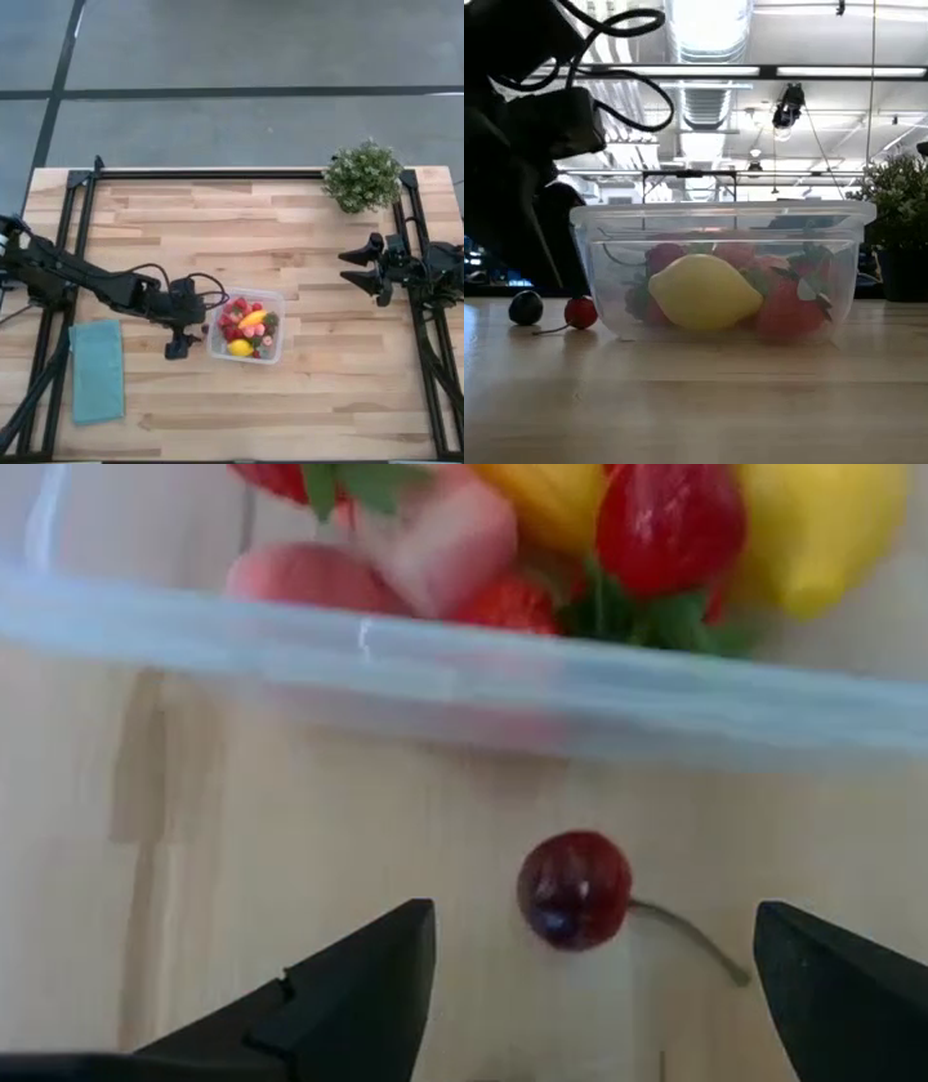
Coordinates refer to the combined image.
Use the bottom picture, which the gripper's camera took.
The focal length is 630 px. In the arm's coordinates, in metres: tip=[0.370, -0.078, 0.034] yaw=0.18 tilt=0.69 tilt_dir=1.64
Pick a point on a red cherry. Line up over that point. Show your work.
Red cherry: at (575, 889)
Going straight down, the gripper lands at: (589, 936)
Gap right in the image ≈ -0.003 m
Gap up in the image ≈ 0.008 m
Image right, in the arm's axes = (cos(yaw), sin(yaw)) = (cos(0.18), sin(0.18)) = (0.984, 0.179)
Image up, in the arm's axes = (-sin(yaw), cos(yaw)) = (-0.179, 0.984)
Move = gap right × image right + gap up × image up = -0.003 × (0.984, 0.179) + 0.008 × (-0.179, 0.984) = (-0.004, 0.007) m
Goal = tip + move = (0.370, -0.078) + (-0.004, 0.007) = (0.366, -0.071) m
Distance to move = √((-0.004)² + 0.007²) = 0.008 m
Already lined up (within 0.02 m)? 0.008 < 0.02, so yes
